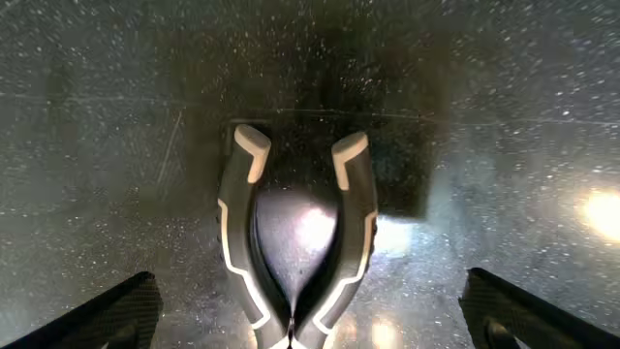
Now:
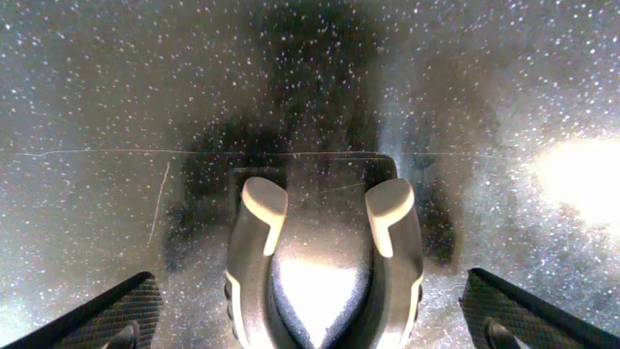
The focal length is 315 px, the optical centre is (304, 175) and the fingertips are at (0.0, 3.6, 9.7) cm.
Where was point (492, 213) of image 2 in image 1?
[438, 170]
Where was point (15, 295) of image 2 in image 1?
[49, 220]
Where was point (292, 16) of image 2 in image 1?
[279, 1]
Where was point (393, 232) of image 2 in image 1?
[349, 167]
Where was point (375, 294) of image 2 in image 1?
[340, 233]
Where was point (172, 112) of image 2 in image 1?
[187, 71]
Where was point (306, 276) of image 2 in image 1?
[285, 217]
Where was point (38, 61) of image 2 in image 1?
[93, 27]
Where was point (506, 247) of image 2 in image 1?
[452, 203]
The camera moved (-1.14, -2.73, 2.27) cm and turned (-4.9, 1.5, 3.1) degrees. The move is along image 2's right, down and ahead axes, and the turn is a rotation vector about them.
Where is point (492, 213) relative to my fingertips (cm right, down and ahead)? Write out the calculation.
Match in image 1: (438, 170)
Lens distortion: small
Without the rotation = (438, 170) rotated by (4.9, -1.5, -3.1) degrees = (428, 136)
Disparity in y = 136 − 213 = -77 px
Pixels from centre = 136 − 175 = -39 px
Depth = (focal length × move down − pixels from centre × move ahead) ÷ disparity = (315 × (-2.73) − (-39) × 2.27) ÷ (-77) = (-859.95 − (-88.53)) ÷ (-77) = -771.42 ÷ (-77) = 10.0 cm
Right of the camera = (x − centre x) × depth ÷ focal length = (492 − 304) × 10.0 ÷ 315 = 6.0 cm
Down from the camera = (y − centre y) × depth ÷ focal length = (213 − 175) × 10.0 ÷ 315 = 1.2 cm
Offset = (right, down, depth) − fingertips = (6.0, 1.2, 10.0) − (0.0, 3.6, 9.7) = (6.0, -2.4, 0.3) cm
Between the fingers? no
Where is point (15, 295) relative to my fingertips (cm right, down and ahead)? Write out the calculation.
Match in image 1: (49, 220)
Lens distortion: small
Without the rotation = (49, 220) rotated by (4.9, -1.5, -3.1) degrees = (40, 208)
Disparity in y = 208 − 295 = -87 px
Pixels from centre = 208 − 175 = 33 px
Depth = (focal length × move down − pixels from centre × move ahead) ÷ disparity = (315 × (-2.73) − 33 × 2.27) ÷ (-87) = (-859.95 − 74.91) ÷ (-87) = -934.86 ÷ (-87) = 10.7 cm
Right of the camera = (x − centre x) × depth ÷ focal length = (15 − 304) × 10.7 ÷ 315 = -9.8 cm
Down from the camera = (y − centre y) × depth ÷ focal length = (295 − 175) × 10.7 ÷ 315 = 4.1 cm
Offset = (right, down, depth) − fingertips = (-9.8, 4.1, 10.7) − (0.0, 3.6, 9.7) = (-9.8, 0.5, 1.0) cm
Between the fingers? no
